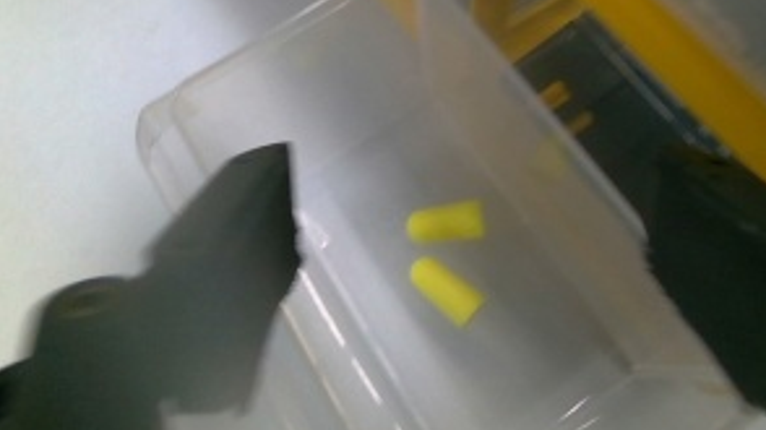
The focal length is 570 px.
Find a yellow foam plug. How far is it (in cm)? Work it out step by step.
Position in the image: (446, 290)
Edges: (415, 262), (473, 314)
Size in pixels = sqrt((473 - 415)^2 + (314 - 262)^2) = 78 px
Physical size: about 2.4 cm
Distance from the camera = focal length * physical size / size in pixels = 570 * 2.4 / 78 = 17.5 cm
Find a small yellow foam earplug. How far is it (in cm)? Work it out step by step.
Position in the image: (446, 222)
Edges: (407, 226), (482, 219)
Size in pixels = sqrt((482 - 407)^2 + (226 - 219)^2) = 75 px
Physical size: about 2.5 cm
Distance from the camera = focal length * physical size / size in pixels = 570 * 2.5 / 75 = 19.0 cm
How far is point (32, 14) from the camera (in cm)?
25.9
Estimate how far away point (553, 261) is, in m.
0.208
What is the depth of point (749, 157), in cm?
9.8
